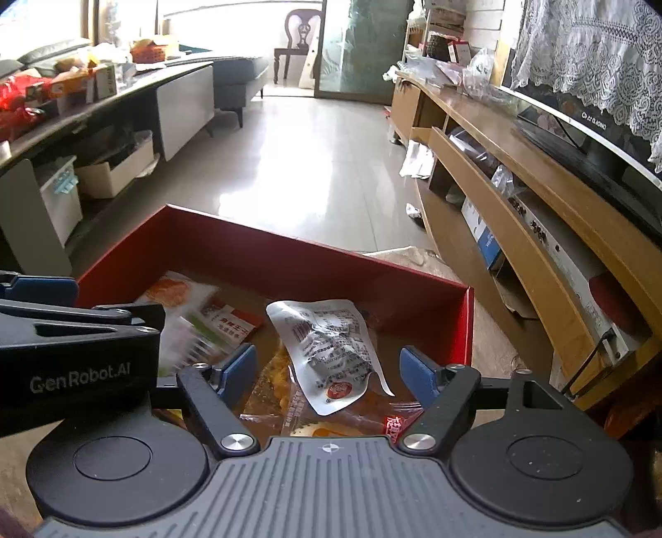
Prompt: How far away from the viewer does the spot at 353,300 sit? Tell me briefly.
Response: Looks like 24.3 centimetres.

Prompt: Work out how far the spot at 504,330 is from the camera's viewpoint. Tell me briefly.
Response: 47.1 centimetres, roughly.

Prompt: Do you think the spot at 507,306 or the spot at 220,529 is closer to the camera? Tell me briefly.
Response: Looks like the spot at 220,529.

